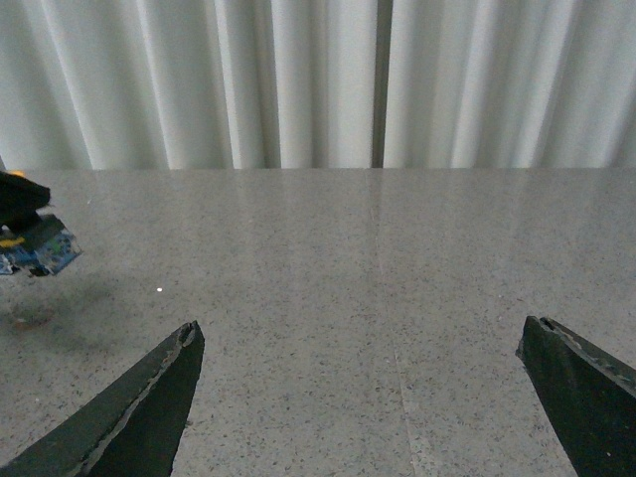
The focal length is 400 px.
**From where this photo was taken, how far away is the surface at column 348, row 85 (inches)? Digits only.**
25.3

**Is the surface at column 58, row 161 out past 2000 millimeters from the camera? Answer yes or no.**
No

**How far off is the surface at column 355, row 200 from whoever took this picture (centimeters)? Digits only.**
56.8

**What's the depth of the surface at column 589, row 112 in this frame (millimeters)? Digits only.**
668

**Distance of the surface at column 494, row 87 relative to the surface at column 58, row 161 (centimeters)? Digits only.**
77.4

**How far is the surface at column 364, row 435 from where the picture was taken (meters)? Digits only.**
0.253

